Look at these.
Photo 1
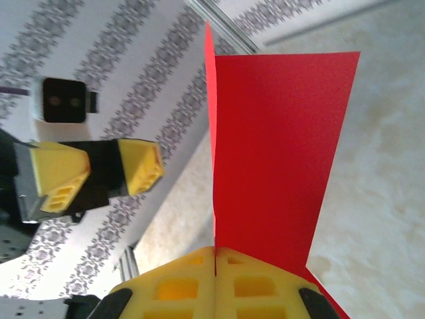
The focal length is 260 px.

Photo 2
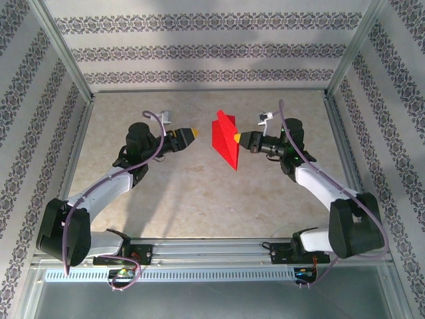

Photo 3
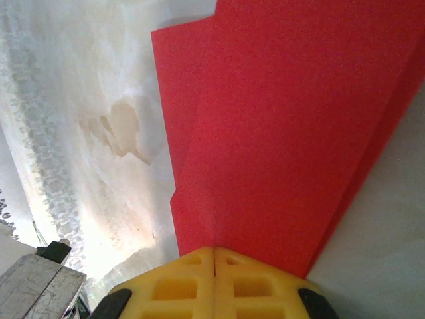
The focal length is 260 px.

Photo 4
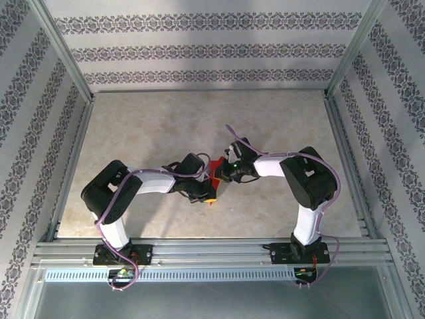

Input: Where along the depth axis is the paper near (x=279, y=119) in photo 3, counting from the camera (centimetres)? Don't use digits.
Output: six centimetres
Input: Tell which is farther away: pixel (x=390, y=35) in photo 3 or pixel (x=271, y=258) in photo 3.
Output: pixel (x=271, y=258) in photo 3
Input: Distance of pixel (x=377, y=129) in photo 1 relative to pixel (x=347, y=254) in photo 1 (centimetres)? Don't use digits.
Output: sixteen centimetres
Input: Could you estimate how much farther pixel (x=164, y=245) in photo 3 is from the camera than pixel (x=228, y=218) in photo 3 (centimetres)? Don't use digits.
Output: four centimetres
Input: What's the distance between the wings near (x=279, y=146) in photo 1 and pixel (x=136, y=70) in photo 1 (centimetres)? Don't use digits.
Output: seventy centimetres
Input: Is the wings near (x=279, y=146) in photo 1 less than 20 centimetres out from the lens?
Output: yes
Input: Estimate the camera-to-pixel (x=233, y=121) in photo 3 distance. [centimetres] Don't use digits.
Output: seven centimetres
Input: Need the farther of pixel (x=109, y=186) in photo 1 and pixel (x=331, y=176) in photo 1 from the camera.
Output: pixel (x=331, y=176) in photo 1
